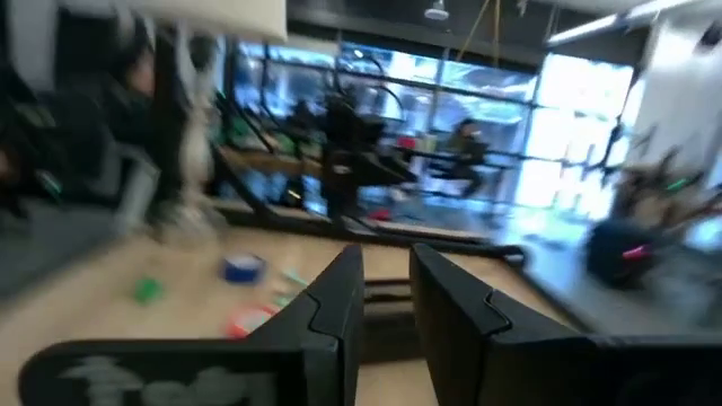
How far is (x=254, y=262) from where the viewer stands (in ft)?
1.813

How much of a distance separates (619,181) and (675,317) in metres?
1.559

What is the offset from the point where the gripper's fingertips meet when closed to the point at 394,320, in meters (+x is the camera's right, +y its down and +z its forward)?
(0.036, 0.140, 0.384)

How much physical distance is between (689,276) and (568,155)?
1.582 meters

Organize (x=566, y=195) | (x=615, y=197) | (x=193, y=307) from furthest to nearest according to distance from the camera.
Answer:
1. (x=566, y=195)
2. (x=615, y=197)
3. (x=193, y=307)

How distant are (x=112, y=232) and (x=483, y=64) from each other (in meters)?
4.021

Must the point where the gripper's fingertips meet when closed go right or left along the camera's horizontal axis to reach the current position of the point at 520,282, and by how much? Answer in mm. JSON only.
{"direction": "right", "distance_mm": 297}

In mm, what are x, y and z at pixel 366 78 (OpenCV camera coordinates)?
(69, -1339, 3971)

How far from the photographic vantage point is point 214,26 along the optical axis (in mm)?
527

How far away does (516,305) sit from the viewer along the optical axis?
6.9 cm

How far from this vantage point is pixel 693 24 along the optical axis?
340.8cm

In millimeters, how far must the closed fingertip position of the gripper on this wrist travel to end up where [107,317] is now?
435

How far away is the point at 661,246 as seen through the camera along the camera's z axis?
297.7 centimetres

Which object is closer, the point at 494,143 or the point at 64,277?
the point at 64,277

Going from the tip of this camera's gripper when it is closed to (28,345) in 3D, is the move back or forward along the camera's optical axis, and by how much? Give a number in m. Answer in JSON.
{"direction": "forward", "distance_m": 0.240}

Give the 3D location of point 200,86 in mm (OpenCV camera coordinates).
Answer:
(-266, -194, 612)

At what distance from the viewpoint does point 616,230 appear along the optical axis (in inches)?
122.95

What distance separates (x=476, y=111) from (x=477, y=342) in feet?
13.967

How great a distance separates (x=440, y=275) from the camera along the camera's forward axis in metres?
0.083

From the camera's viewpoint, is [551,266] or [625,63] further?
[625,63]

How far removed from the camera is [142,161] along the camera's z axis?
71.4cm

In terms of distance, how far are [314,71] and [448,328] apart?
13.288 feet

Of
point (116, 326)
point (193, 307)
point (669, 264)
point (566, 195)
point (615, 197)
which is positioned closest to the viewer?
point (116, 326)

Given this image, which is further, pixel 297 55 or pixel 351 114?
pixel 297 55

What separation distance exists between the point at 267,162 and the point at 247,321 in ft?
5.067

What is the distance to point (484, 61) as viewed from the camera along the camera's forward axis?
3914 mm

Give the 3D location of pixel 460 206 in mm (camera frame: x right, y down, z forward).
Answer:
(1097, 48, 3998)
